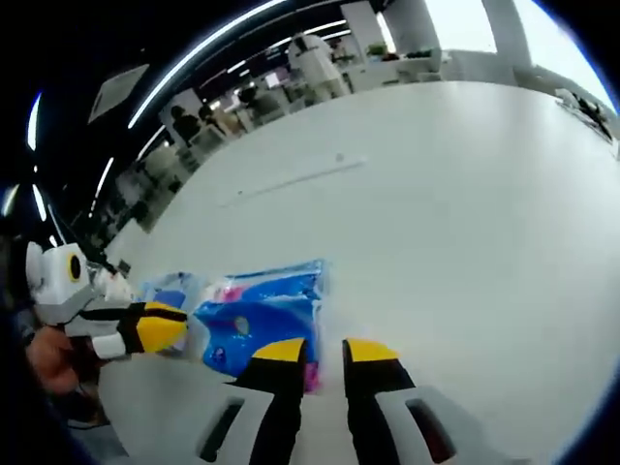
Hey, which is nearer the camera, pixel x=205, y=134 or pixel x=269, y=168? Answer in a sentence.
The closer one is pixel x=269, y=168.

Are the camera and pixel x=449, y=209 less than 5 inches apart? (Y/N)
N

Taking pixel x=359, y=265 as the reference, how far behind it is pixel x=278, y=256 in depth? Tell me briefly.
Close to 1.8 inches.

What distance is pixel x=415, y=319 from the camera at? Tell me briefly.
Around 5.0 inches.

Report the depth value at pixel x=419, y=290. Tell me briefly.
Maybe 5.5 inches.

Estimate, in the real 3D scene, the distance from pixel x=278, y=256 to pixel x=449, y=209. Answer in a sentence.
It's about 7.3 inches.

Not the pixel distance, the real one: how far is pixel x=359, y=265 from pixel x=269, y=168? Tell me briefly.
Somewhere around 12.3 inches.

